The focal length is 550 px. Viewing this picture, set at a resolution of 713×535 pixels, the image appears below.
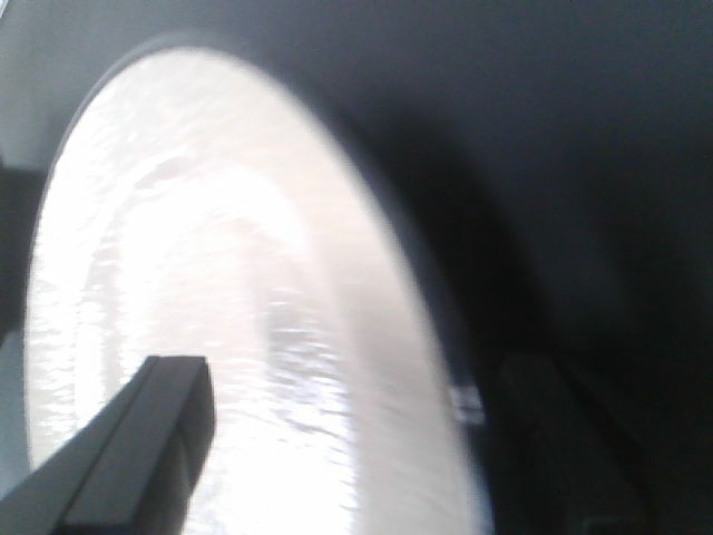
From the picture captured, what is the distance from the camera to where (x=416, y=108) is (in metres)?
0.143

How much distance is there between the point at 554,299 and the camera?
0.399ft

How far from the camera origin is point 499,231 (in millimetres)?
129

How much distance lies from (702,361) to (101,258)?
19.7 centimetres

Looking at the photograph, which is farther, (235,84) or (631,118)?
(235,84)

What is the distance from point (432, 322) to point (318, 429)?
5.8cm

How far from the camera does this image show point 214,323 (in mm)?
179

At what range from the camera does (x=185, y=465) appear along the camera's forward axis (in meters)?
0.088

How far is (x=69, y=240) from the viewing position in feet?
0.715

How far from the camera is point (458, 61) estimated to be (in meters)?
0.134

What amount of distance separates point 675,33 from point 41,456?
0.853 feet

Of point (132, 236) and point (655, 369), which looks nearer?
point (655, 369)

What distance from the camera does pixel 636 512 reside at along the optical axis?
0.067 meters

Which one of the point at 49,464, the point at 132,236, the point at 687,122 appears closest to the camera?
the point at 49,464

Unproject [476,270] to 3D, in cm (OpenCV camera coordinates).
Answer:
(2.9, 0.5, 13.3)

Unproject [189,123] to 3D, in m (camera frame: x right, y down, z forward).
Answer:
(-0.047, -0.036, 0.157)

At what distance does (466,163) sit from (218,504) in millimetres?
131

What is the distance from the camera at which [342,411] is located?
138 mm

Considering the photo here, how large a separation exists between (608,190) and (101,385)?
19.5 centimetres

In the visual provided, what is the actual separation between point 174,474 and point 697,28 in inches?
4.61

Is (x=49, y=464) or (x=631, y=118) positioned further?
(x=631, y=118)

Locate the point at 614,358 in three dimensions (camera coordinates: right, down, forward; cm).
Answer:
(5.3, 2.2, 11.4)

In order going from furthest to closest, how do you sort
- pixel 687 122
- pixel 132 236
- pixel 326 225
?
pixel 132 236, pixel 326 225, pixel 687 122
